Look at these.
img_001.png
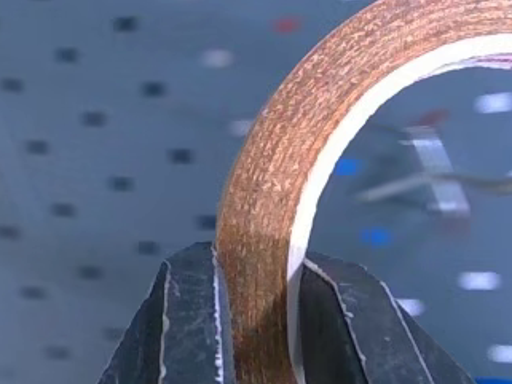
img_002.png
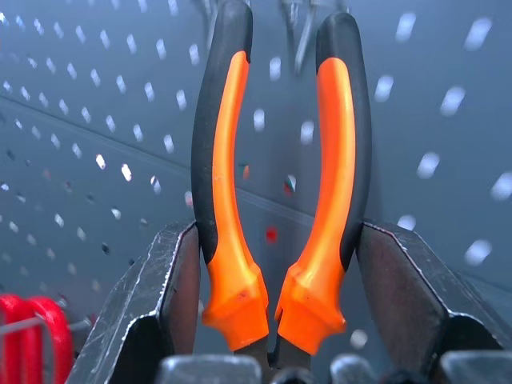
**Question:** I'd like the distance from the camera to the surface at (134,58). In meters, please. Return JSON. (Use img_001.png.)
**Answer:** {"estimate_m": 0.196}

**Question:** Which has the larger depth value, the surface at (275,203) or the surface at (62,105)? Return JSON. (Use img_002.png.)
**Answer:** {"estimate": "surface at (62,105)"}

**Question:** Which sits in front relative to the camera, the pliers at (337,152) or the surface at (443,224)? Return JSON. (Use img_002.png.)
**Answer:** {"estimate": "pliers at (337,152)"}

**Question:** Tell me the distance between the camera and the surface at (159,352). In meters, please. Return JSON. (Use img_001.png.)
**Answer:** {"estimate_m": 0.067}

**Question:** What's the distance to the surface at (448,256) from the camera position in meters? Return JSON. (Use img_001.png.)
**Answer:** {"estimate_m": 0.186}

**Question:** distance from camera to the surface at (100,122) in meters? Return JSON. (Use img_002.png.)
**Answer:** {"estimate_m": 0.186}

